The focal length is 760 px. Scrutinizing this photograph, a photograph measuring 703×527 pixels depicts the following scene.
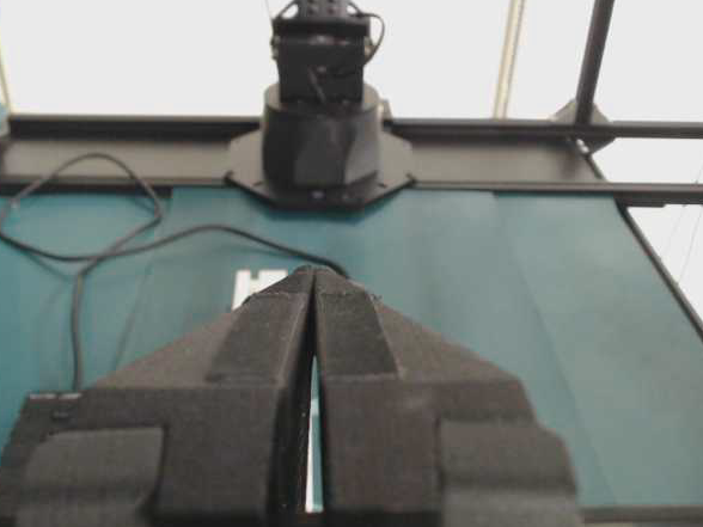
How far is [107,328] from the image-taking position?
600 mm

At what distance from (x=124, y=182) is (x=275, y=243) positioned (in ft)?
0.659

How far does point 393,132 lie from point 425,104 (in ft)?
0.707

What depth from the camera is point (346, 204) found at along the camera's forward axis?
76.9cm

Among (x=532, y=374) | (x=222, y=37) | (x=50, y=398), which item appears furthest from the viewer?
(x=222, y=37)

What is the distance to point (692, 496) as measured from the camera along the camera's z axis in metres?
0.481

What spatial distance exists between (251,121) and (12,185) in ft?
0.976

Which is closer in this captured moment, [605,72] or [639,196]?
[639,196]

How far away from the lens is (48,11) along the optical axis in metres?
1.045

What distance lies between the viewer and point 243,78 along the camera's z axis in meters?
1.094

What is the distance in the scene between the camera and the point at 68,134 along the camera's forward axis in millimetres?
920

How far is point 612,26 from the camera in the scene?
974 millimetres

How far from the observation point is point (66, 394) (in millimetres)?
513

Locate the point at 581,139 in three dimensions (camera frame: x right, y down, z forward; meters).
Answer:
(0.290, -0.157, 0.963)

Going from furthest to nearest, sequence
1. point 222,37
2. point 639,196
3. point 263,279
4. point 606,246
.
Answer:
point 222,37, point 639,196, point 606,246, point 263,279

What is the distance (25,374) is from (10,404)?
0.032m

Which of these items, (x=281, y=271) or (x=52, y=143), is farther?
(x=52, y=143)

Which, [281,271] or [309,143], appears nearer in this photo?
[281,271]

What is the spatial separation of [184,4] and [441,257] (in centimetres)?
56.8

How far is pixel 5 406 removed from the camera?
520mm

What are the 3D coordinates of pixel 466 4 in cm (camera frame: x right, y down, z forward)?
(16.2, -36.4, 106.5)

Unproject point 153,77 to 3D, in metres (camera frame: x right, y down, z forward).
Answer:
(-0.288, -0.272, 1.097)

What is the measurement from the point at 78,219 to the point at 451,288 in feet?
1.222
